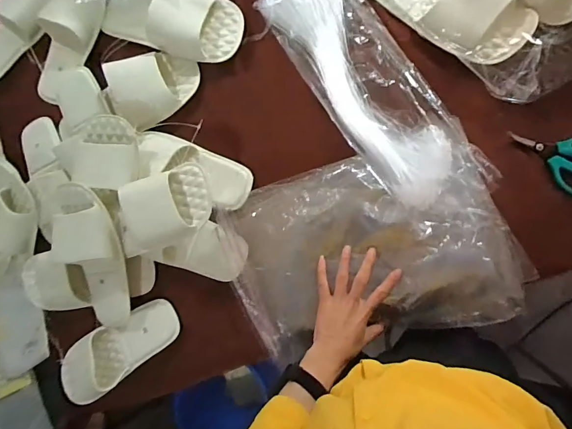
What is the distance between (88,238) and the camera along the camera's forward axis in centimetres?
60.0

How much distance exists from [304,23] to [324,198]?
0.283 metres

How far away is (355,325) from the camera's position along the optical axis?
0.554 meters

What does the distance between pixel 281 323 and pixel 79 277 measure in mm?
336

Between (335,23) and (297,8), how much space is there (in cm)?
6.6

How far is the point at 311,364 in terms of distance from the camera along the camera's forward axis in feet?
1.740

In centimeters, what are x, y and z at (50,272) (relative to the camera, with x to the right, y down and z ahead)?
(-38.0, 9.3, 63.9)

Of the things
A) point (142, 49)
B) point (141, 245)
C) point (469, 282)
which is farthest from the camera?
point (142, 49)

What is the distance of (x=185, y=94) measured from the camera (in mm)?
663

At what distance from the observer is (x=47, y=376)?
28.30 inches

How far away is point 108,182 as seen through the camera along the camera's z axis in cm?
60.6

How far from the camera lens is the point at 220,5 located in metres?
0.655

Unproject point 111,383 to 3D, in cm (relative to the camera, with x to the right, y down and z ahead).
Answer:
(-27.2, 26.4, 61.3)

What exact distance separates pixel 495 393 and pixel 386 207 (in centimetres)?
27.0

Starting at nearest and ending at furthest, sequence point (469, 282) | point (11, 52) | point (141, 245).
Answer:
point (469, 282)
point (141, 245)
point (11, 52)

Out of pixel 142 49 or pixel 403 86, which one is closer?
pixel 403 86

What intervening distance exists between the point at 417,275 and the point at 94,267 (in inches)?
19.40

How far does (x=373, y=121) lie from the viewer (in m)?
0.580

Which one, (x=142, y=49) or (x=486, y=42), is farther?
(x=142, y=49)

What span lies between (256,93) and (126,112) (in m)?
0.213

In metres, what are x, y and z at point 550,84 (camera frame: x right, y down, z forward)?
(0.374, -0.183, 0.544)

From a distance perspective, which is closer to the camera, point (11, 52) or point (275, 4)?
point (275, 4)

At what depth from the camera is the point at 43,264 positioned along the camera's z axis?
0.640m
